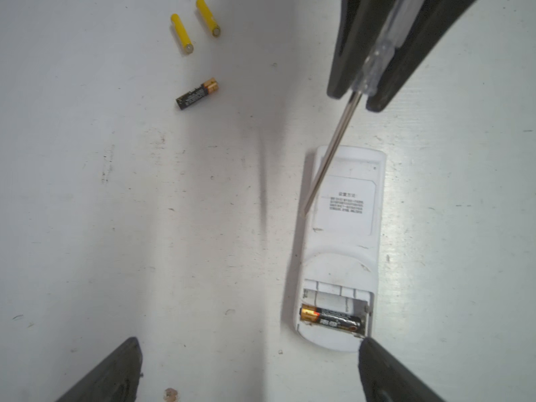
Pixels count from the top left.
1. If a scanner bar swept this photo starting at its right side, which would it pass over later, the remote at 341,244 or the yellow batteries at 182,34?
the yellow batteries
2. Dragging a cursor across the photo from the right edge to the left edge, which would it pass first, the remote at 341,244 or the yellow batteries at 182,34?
the remote
